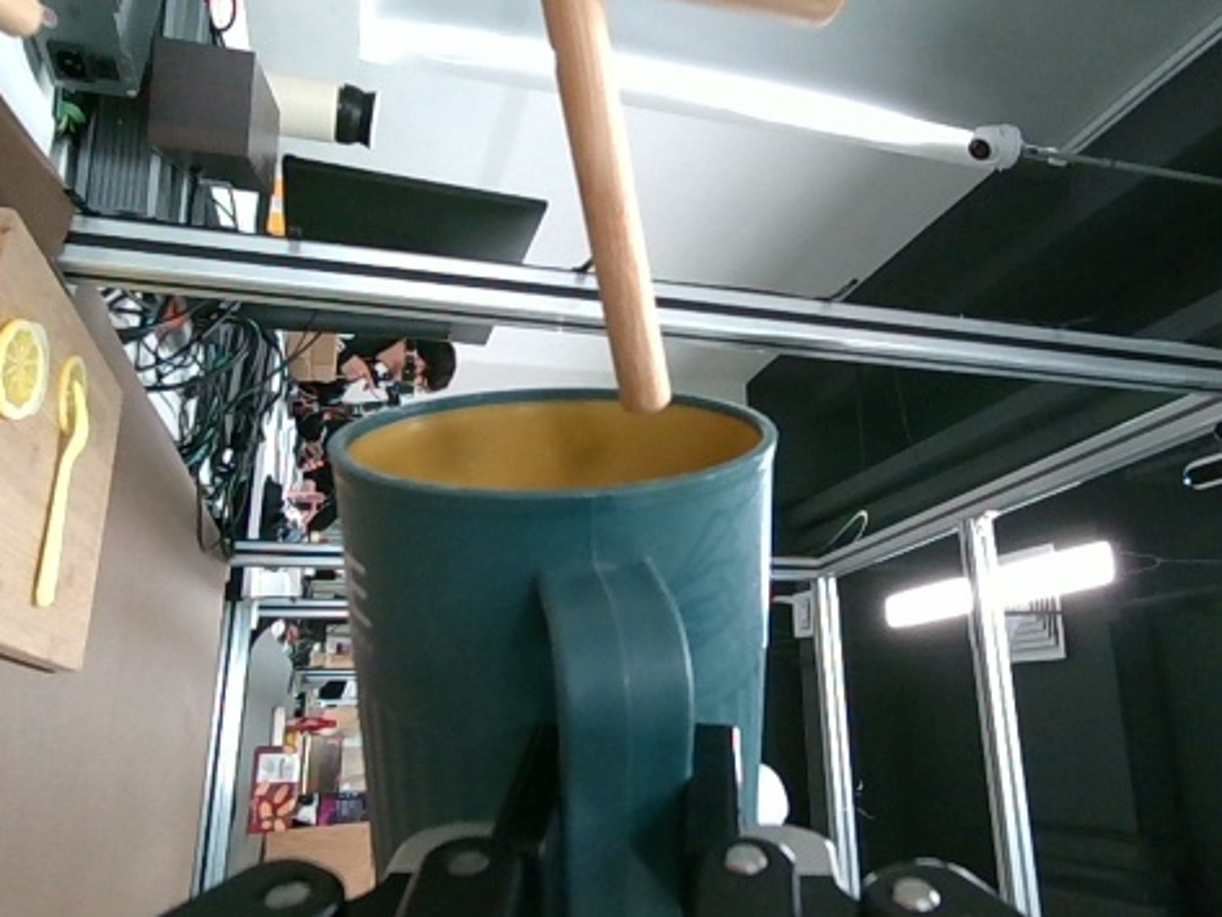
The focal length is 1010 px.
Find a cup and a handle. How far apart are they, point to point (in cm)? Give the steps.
Cup: pixel (557, 547), depth ≈ 13.8 cm
Handle: pixel (614, 622), depth ≈ 13.0 cm
Gap in the image plane ≈ 1.2 cm
Depth gap = 13.8 − 13.0 = 0.8 cm
Total distance = √(gap in the image plane² + depth gap²) = √(1.2² + 0.8²) = 1.4 cm
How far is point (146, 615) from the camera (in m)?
1.12
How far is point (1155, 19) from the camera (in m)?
3.49
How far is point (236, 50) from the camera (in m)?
0.75
